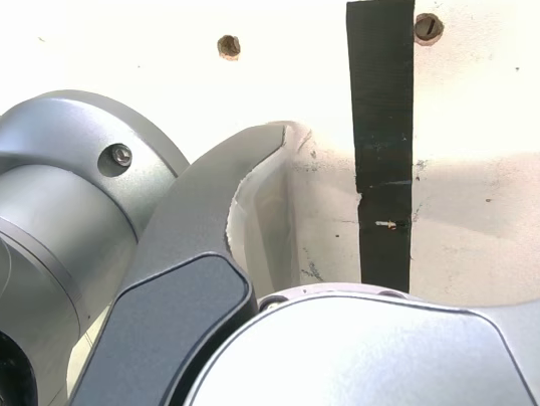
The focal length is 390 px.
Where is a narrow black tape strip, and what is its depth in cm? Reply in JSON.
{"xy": [378, 24], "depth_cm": 12.0}
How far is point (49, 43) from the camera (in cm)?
15.2
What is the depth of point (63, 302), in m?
0.123
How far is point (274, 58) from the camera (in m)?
0.133
